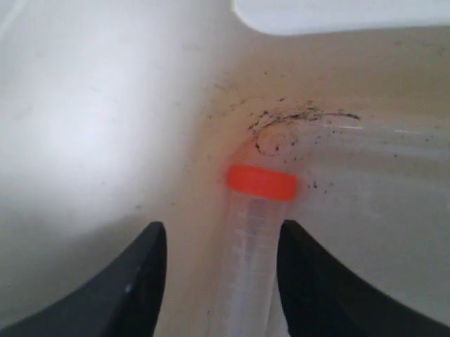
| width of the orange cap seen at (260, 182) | 14 mm |
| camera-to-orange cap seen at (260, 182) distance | 163 mm |
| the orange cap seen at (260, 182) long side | 36 mm |
